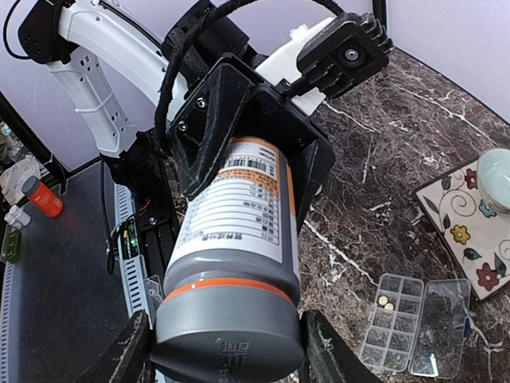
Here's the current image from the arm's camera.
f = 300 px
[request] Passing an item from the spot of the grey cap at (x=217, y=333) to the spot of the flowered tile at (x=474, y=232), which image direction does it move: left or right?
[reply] Right
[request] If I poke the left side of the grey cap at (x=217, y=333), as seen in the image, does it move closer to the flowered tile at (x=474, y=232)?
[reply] Yes
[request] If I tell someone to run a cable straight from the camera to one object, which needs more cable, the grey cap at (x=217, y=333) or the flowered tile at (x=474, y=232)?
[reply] The flowered tile
